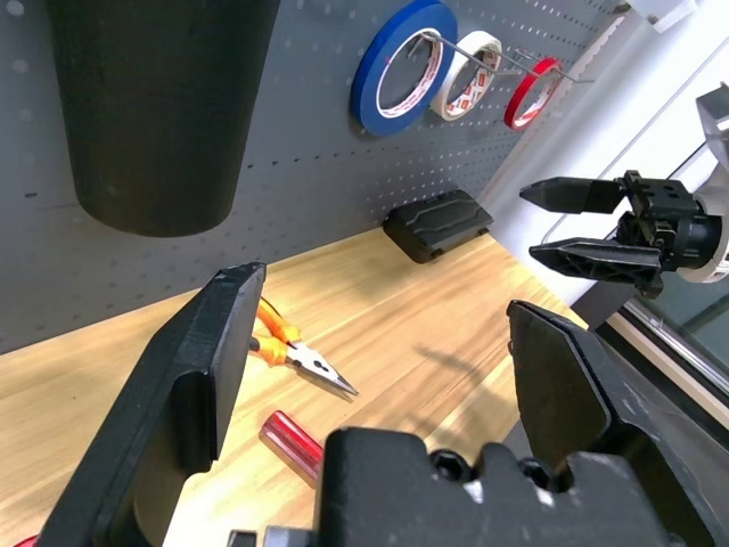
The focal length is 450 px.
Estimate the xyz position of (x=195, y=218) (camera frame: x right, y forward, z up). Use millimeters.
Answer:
(-66, 178, 23)

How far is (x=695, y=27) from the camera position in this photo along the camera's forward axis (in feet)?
2.317

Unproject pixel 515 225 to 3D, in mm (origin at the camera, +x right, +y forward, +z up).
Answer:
(335, 985, 110)

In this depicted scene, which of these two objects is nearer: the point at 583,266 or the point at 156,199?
the point at 156,199

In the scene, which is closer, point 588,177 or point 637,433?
point 637,433

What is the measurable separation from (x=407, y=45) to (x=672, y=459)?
1.185 ft

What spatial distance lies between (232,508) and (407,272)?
0.342 m

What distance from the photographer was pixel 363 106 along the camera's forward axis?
0.369 m

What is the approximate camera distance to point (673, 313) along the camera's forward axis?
1887 mm

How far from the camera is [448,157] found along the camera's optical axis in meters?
0.606

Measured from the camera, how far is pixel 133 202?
0.165 meters

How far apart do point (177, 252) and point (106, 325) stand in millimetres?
81

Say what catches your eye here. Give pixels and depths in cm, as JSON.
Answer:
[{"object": "black flat case", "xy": [439, 222], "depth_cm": 62.5}]

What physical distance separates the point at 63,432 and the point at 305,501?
171mm

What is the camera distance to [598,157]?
2.772 feet

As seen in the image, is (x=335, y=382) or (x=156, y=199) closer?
(x=156, y=199)

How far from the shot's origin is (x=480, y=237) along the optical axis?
0.718 meters

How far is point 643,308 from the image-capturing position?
1855 mm
